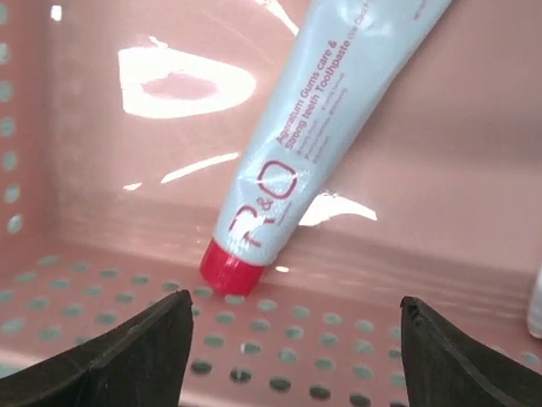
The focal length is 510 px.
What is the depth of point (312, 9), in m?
0.189
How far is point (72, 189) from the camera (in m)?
0.242
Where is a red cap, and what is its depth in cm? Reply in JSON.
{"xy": [232, 277], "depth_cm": 21.9}
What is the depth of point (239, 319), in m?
0.216
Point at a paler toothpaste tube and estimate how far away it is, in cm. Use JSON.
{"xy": [381, 1], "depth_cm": 18.3}
